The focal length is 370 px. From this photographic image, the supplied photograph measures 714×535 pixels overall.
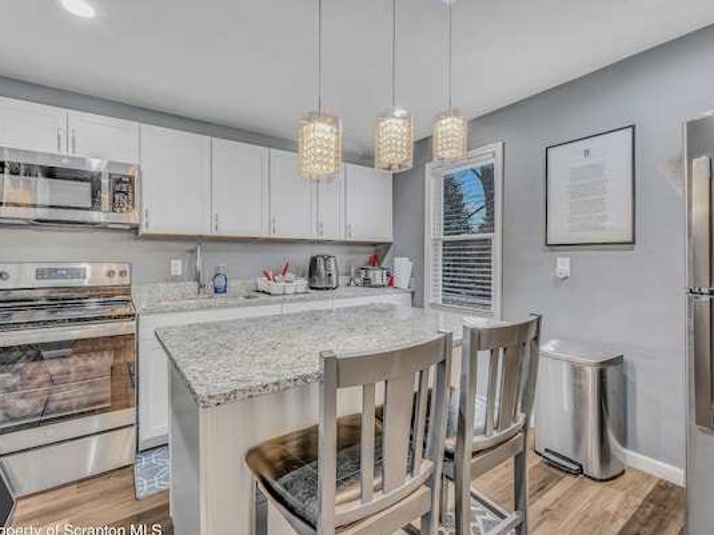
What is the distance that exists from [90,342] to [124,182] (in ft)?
3.62

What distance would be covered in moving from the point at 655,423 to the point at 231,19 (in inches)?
126

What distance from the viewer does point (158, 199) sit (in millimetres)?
2773

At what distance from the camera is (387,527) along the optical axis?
0.93 metres

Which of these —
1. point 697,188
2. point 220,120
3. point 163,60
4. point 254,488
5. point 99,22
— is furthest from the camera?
point 220,120

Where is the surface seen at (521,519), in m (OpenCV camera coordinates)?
(0.59, 0.91, 1.34)

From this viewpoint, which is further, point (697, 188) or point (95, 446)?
point (95, 446)

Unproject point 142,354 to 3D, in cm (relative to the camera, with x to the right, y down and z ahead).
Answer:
(-140, 57, 243)

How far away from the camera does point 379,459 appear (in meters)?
1.10

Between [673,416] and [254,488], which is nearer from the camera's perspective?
[254,488]

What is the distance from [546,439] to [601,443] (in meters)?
0.30

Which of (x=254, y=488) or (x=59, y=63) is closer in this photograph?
(x=254, y=488)

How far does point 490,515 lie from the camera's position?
1818 millimetres

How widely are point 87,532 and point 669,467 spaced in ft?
9.93

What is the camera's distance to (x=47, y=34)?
1.99m

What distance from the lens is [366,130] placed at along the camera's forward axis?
3.44 metres

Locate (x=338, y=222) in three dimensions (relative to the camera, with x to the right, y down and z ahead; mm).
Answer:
(-186, -447, 3707)

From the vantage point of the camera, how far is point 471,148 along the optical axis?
3234mm

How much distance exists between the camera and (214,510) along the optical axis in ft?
3.56

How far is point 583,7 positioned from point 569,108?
85 cm

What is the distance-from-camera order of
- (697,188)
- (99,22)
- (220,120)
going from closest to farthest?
1. (697,188)
2. (99,22)
3. (220,120)

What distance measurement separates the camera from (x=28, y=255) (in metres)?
2.55

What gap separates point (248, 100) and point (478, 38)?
5.43 ft
